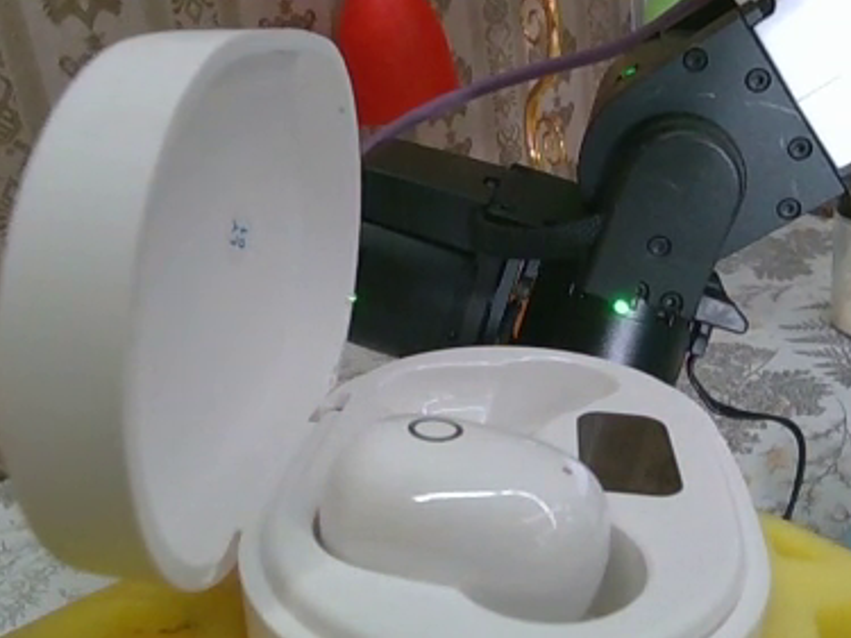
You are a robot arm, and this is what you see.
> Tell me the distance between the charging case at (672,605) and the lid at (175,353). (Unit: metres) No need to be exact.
0.04 metres
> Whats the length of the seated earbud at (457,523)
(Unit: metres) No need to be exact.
0.02 metres
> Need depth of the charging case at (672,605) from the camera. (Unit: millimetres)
55 millimetres
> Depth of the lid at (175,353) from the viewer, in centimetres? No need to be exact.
7 centimetres
